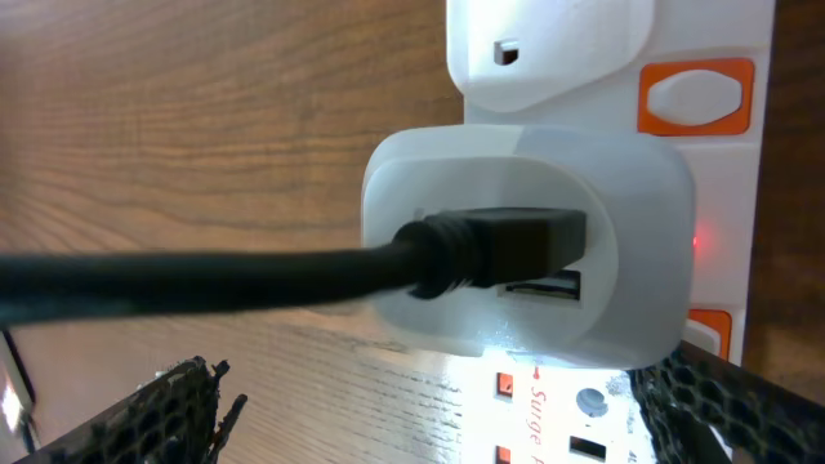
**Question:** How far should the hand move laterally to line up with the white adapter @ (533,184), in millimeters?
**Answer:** The left/right gap between the gripper fingers and the white adapter @ (533,184) measures 22 millimeters to the right.

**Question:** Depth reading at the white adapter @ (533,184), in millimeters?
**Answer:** From the look of it, the white adapter @ (533,184) is 72 millimeters from the camera.

